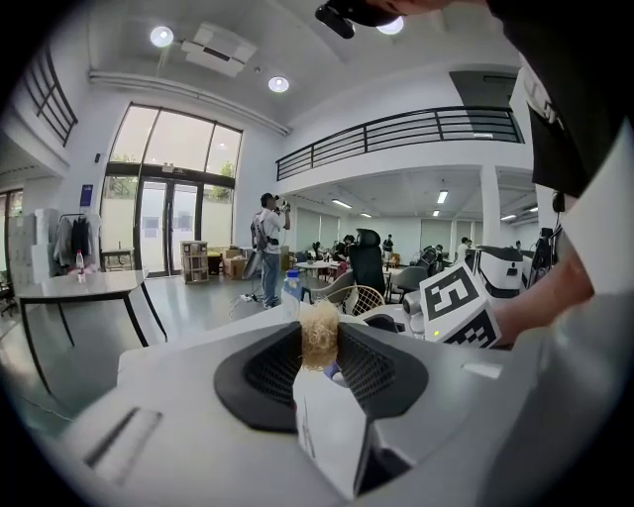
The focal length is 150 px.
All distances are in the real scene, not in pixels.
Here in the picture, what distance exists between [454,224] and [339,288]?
19.800ft

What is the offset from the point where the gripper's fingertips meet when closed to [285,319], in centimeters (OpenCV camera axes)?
(-10.8, 17.7, 36.2)

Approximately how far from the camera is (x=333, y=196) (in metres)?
4.699

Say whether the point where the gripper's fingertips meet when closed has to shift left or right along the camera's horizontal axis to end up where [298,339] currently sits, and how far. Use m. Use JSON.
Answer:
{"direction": "left", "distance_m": 0.020}

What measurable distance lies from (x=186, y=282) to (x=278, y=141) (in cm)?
490.1

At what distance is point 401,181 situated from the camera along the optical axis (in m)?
3.161

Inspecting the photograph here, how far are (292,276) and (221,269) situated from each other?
12.820 feet

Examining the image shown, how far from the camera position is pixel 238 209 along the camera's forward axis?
144.85 inches

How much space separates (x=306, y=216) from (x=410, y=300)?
535.1cm

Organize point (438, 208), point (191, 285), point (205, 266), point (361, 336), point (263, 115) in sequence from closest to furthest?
1. point (361, 336)
2. point (191, 285)
3. point (205, 266)
4. point (263, 115)
5. point (438, 208)

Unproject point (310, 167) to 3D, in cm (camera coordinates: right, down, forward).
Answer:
(-13.3, -220.6, 365.7)

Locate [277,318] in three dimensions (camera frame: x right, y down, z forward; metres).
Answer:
(-0.143, 0.257, 0.531)

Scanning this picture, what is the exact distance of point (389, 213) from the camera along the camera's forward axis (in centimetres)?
543.9

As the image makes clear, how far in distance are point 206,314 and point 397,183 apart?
4.658 meters

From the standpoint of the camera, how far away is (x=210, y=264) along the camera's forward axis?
3.268m

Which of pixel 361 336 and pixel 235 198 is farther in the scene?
pixel 235 198

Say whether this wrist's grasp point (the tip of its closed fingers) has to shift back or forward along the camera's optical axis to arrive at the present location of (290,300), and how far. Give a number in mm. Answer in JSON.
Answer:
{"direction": "forward", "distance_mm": 356}

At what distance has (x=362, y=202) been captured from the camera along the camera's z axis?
4934 millimetres

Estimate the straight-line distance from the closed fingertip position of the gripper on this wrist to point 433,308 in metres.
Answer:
0.100

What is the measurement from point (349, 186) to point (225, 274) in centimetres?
403.3

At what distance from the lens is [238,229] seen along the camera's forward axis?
3732mm

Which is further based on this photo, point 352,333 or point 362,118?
point 362,118

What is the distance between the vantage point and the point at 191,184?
2.890m

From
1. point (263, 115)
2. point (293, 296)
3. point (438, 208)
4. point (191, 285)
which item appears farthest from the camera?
point (438, 208)

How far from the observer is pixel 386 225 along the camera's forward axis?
5.725 meters

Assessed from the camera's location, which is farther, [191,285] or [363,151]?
[363,151]

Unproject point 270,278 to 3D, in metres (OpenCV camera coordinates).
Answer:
(-0.643, 0.401, 2.083)
